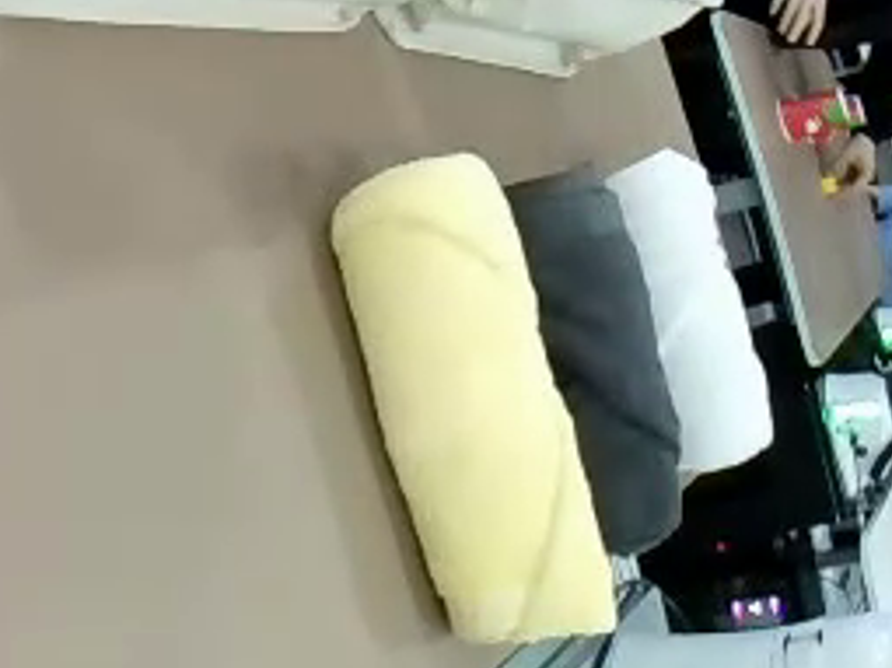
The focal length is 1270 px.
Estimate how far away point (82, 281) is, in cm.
42.2
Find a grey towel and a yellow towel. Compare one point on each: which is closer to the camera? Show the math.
Grey towel: pixel (596, 323), depth: about 64.3 cm
Yellow towel: pixel (480, 445), depth: about 52.9 cm
Compare the depths: 52.9 < 64.3
Closer: yellow towel
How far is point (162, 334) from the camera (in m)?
0.453
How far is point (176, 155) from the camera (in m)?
0.478
